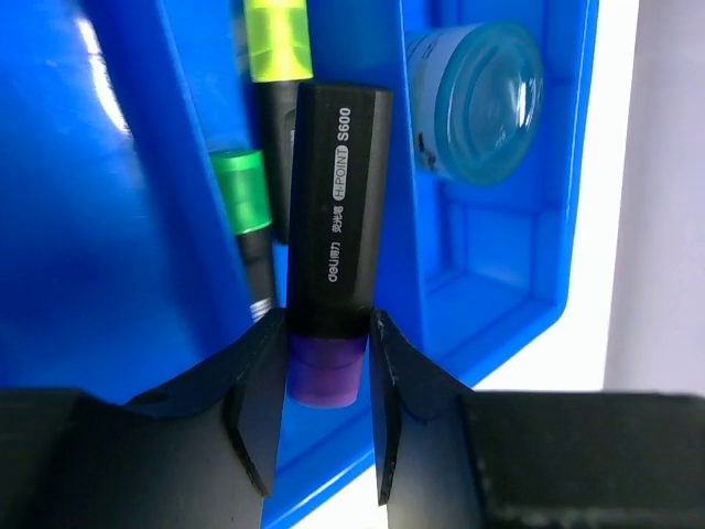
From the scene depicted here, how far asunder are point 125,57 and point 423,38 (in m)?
0.117

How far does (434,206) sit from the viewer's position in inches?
10.84

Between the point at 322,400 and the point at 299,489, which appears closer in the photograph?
the point at 322,400

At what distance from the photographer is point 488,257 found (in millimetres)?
270

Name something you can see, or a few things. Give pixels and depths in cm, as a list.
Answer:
- blue tray (154, 220): 17.7 cm
- green-capped highlighter (239, 189): 17.6 cm
- black highlighter (337, 189): 11.7 cm
- round teal jar (476, 103): 17.0 cm
- yellow-capped highlighter (275, 39): 16.5 cm

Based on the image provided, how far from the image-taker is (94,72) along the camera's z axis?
14.9 centimetres

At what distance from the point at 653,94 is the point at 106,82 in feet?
1.515

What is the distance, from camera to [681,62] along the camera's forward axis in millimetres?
375

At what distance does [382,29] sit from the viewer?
6.22 inches

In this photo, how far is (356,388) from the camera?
0.145 m

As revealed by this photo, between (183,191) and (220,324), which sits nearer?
(183,191)

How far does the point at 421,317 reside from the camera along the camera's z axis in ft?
0.688

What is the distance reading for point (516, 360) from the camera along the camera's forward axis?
1.366ft

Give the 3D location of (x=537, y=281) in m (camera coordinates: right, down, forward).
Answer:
(0.111, 0.007, 0.248)

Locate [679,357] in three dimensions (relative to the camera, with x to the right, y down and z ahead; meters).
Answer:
(0.403, 0.107, 0.514)

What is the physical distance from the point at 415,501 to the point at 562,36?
7.90 inches

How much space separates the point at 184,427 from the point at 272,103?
150 millimetres

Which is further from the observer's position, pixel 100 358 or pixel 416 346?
pixel 416 346
